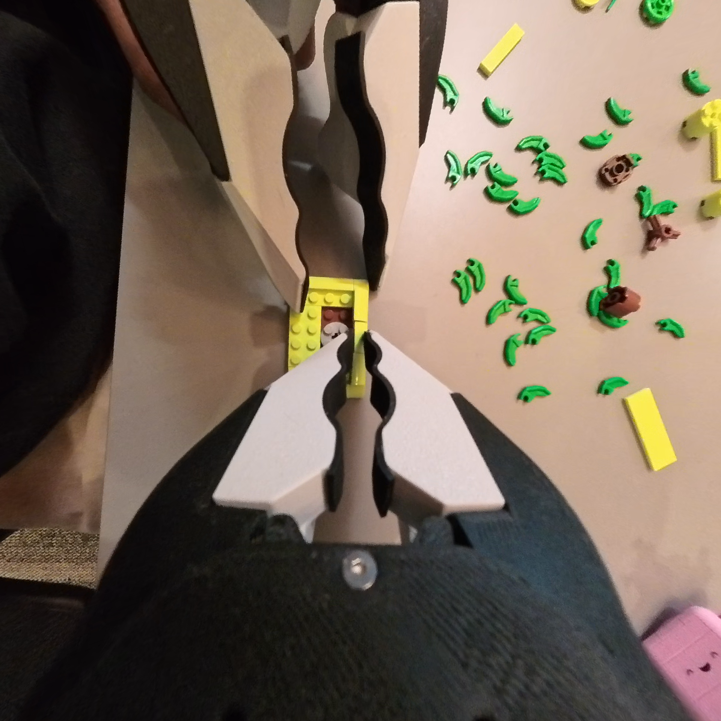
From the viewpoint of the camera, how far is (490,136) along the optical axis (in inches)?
6.84

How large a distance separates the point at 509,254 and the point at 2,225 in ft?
0.766

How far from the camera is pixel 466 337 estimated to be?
173 mm

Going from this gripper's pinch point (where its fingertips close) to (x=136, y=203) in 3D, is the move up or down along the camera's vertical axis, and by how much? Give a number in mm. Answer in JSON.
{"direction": "up", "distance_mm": 65}

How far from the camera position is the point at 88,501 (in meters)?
0.199

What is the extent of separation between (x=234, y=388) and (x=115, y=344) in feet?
0.202

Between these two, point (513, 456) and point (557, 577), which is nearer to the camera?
point (557, 577)

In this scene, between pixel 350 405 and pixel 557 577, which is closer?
pixel 557 577

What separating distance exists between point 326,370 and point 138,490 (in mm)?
128

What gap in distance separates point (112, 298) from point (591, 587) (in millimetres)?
213

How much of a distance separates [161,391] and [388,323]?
0.405 feet

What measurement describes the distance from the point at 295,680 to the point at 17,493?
0.269m

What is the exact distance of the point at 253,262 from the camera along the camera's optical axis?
0.523ft

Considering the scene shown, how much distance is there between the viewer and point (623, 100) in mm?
183

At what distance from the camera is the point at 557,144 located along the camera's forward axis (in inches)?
7.02

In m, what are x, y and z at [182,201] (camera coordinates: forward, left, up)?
(0.155, 0.091, 0.082)

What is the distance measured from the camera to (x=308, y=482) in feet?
0.222

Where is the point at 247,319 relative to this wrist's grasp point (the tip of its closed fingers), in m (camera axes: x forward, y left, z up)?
(0.006, 0.059, 0.007)

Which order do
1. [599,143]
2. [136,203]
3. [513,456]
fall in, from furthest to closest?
[599,143], [136,203], [513,456]

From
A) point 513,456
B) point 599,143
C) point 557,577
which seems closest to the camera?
point 557,577

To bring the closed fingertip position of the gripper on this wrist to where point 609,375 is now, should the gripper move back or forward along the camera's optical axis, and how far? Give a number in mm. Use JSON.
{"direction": "forward", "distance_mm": 30}

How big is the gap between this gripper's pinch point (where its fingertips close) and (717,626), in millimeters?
251

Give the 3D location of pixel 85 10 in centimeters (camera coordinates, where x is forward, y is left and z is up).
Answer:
(14.8, 13.4, 17.1)

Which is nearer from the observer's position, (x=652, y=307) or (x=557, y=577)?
(x=557, y=577)

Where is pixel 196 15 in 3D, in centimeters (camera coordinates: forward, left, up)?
(7.4, 4.0, 8.5)

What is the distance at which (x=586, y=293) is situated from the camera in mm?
181

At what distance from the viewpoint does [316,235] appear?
0.163m
